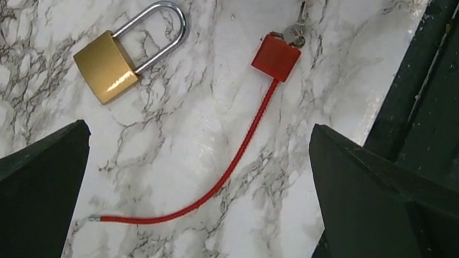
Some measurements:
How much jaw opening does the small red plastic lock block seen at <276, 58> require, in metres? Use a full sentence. A gripper closing on the small red plastic lock block seen at <276, 58> needs an opening of about 0.032 metres.
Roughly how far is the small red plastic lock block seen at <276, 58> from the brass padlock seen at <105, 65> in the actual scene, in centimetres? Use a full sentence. Taking depth into account, the small red plastic lock block seen at <276, 58> and the brass padlock seen at <105, 65> are 15.9 centimetres apart.
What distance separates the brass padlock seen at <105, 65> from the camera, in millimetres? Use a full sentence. The distance from the camera to the brass padlock seen at <105, 65> is 368 millimetres.
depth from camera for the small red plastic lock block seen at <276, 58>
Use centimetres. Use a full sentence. Along the camera's viewing axis, the small red plastic lock block seen at <276, 58> is 33.4 centimetres out.
